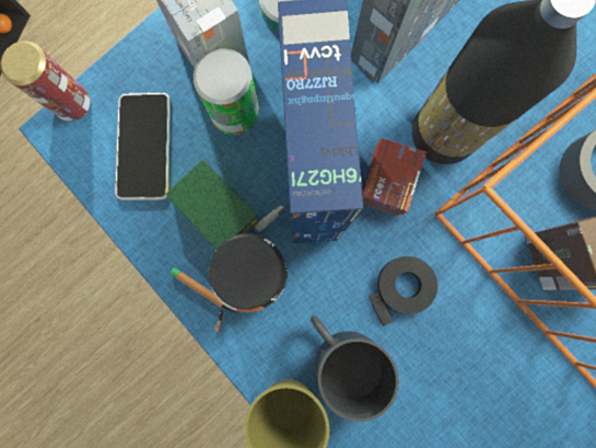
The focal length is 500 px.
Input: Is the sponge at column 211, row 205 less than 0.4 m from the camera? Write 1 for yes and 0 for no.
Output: 0
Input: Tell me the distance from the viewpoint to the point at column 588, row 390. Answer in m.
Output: 0.635 m
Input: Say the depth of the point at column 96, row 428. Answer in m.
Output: 1.476 m
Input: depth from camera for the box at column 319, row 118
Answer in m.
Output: 0.402 m
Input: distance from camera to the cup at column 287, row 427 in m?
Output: 0.624 m
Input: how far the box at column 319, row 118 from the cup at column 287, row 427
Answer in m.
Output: 0.403 m
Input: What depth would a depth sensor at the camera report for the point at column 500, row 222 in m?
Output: 0.660 m
